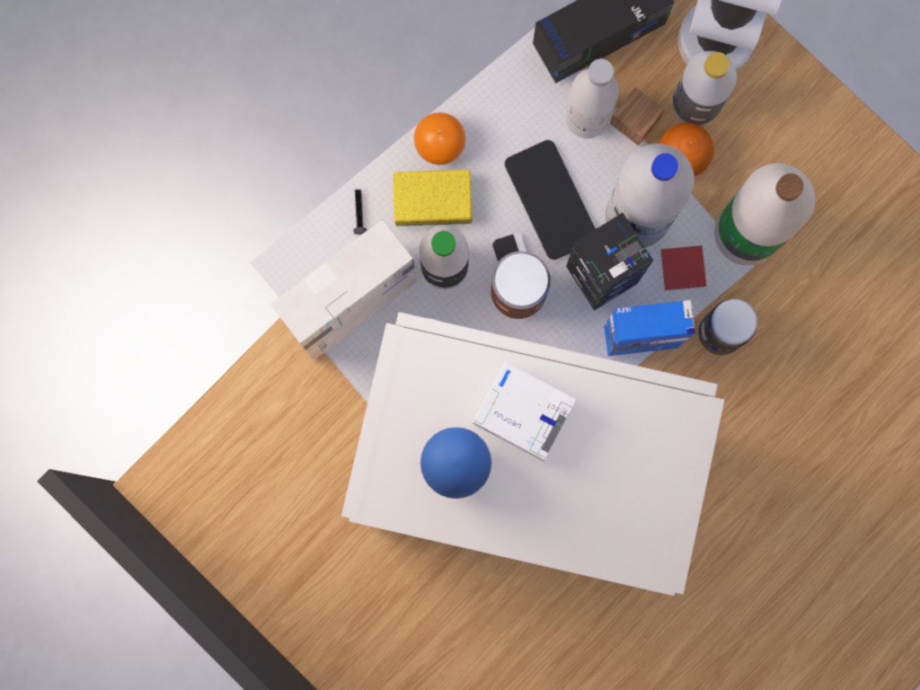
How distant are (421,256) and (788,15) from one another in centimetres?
130.4

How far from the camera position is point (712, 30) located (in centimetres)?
223.0

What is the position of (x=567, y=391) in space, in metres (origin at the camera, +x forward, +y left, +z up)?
(1.851, -0.113, -0.049)

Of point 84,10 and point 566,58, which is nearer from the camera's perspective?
point 566,58

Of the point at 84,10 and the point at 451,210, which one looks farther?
the point at 84,10

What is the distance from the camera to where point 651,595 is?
2299mm

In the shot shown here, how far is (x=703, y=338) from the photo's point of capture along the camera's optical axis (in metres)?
2.30

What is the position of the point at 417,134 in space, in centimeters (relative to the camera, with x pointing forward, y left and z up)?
(231.6, 5.6, 27.6)

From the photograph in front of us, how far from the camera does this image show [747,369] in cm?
233.2

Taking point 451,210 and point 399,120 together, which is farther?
point 399,120

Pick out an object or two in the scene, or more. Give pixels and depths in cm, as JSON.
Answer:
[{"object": "bottle", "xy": [703, 88], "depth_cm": 221.6}]

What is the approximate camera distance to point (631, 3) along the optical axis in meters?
2.29

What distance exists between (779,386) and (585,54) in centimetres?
50.6

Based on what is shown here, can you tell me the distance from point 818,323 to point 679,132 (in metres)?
0.31

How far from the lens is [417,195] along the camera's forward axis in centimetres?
232.2

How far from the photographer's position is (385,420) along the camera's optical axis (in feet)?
6.06

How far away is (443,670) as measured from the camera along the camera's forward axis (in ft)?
7.51

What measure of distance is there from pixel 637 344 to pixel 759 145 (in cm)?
35.0
